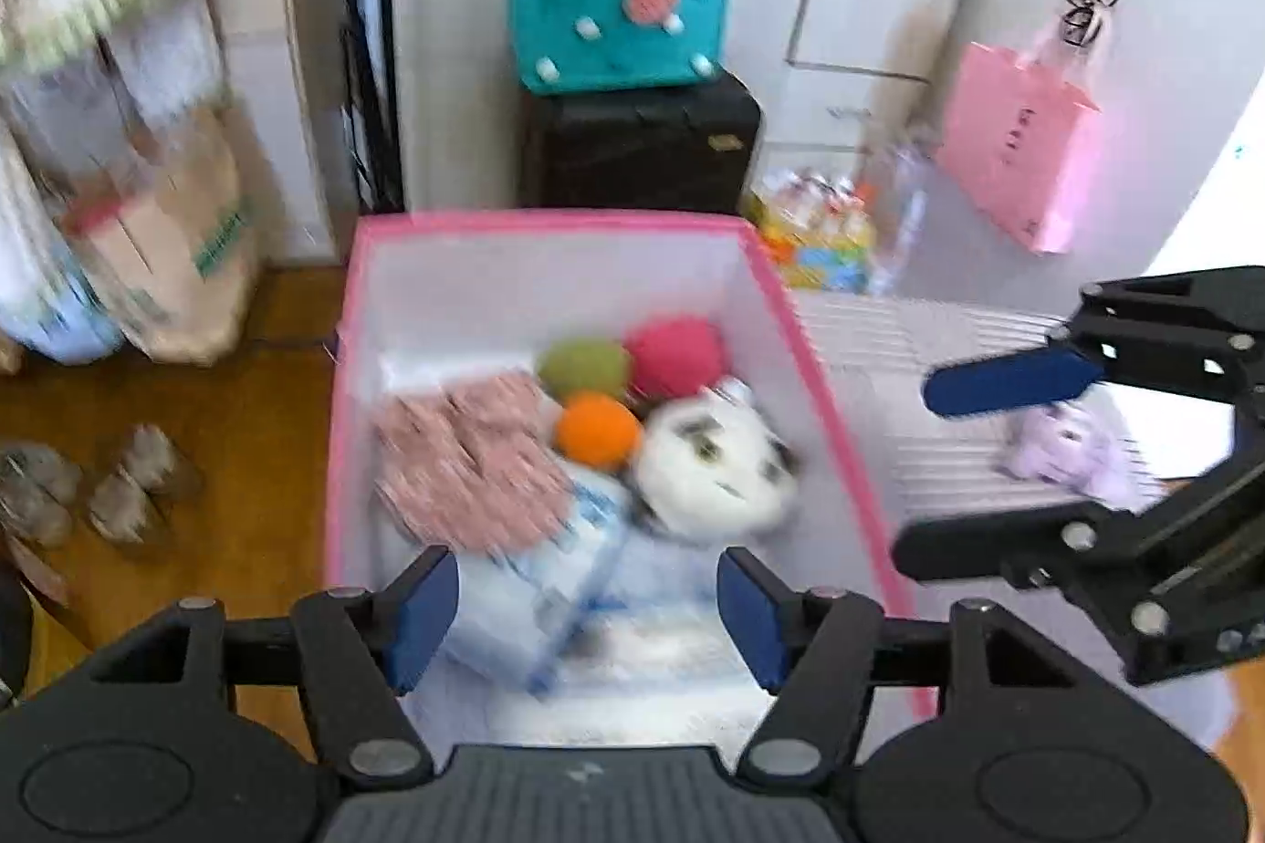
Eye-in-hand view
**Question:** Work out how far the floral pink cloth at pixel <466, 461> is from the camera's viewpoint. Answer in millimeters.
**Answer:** 311 mm

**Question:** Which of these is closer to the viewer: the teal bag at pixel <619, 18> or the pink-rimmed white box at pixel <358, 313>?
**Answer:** The pink-rimmed white box

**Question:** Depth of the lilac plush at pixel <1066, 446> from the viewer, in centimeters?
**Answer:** 37.8 cm

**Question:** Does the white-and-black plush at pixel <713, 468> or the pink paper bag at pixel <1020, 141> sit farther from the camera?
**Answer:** The pink paper bag

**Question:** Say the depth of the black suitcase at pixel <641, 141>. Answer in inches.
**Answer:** 35.8 in

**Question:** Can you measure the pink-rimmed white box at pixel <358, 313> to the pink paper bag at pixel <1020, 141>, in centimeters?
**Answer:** 104.4 cm

